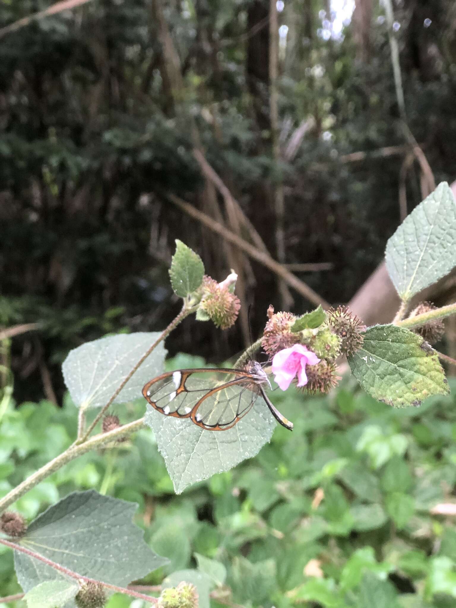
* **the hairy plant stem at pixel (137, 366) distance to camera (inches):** 5
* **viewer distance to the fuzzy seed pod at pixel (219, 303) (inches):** 5
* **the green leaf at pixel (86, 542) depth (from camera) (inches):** 6
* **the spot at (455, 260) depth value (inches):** 5
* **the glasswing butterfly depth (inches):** 5
